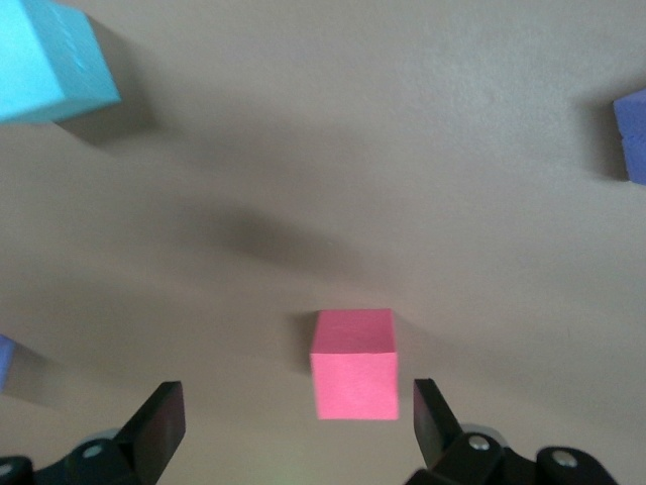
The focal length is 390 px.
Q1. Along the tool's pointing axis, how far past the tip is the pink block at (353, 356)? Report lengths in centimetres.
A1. 10.1 cm

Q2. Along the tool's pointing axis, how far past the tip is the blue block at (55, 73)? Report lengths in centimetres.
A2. 7.8 cm

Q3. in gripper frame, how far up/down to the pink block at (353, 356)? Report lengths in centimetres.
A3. 2.9 cm down

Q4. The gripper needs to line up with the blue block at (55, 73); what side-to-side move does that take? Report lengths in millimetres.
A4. 144 mm to the left

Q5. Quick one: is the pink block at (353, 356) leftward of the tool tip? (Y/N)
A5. N

